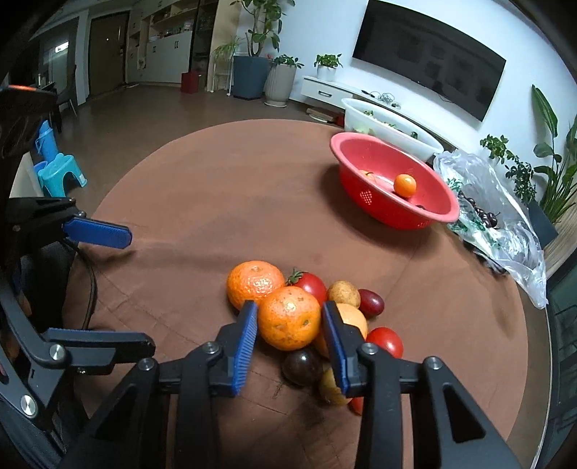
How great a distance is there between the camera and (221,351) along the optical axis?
7.3 cm

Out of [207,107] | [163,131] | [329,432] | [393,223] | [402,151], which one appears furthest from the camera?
[207,107]

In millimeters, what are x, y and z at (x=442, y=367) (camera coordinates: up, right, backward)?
(-48, 58, -56)

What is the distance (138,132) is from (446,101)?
2.723 m

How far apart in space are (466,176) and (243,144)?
39.8 centimetres

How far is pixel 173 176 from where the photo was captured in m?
0.247

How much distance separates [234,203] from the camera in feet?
0.755

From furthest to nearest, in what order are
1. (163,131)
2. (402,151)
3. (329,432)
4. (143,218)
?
1. (163,131)
2. (402,151)
3. (143,218)
4. (329,432)

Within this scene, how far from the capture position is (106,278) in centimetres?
14.0

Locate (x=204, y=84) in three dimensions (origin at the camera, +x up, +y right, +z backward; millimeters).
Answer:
(2097, -1140, -2389)

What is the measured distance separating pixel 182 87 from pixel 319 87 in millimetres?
1960

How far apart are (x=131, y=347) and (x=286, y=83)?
2431 mm

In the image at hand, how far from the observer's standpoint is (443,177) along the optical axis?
11.58 inches

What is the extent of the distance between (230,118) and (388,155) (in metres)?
1.772

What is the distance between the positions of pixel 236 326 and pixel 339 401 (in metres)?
0.082

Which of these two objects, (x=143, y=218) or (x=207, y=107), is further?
(x=207, y=107)

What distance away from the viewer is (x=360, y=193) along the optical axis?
0.236 meters

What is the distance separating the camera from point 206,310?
146 mm

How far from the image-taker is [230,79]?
2141 millimetres

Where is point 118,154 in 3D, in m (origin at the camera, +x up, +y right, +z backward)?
(0.606, -1.213, -1.178)

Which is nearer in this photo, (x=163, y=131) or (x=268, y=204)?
(x=268, y=204)

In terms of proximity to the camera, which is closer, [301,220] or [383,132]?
[301,220]

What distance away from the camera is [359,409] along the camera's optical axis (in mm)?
107
